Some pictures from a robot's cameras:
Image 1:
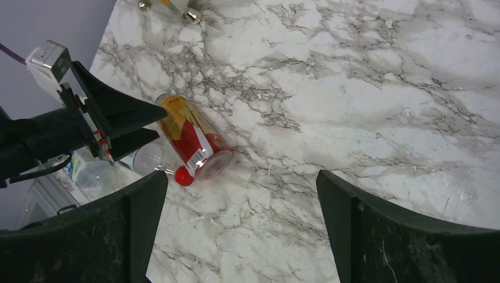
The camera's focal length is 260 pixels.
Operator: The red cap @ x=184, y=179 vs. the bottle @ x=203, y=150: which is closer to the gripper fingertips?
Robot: bottle
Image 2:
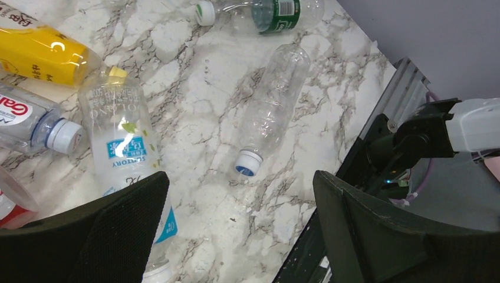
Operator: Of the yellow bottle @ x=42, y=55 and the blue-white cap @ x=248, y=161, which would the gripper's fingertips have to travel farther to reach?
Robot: yellow bottle
